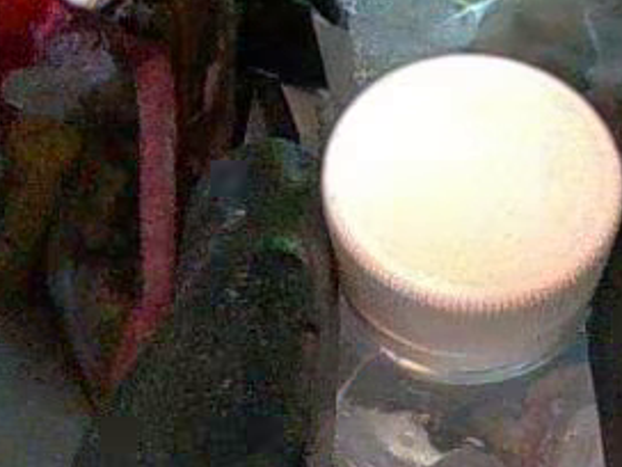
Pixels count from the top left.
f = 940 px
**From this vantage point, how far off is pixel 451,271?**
Approx. 3.2 inches

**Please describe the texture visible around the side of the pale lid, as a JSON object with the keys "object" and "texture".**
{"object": "pale lid", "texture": "fine vertical ridges"}

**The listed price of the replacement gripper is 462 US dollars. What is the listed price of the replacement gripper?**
The listed price of the replacement gripper is 462 US dollars.

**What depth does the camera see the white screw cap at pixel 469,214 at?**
Approx. 3.3 inches

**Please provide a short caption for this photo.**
White ridged cap beside dark, cluttered items

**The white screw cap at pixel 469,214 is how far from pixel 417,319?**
Approx. 0.4 inches

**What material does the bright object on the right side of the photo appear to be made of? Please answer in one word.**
Plastic

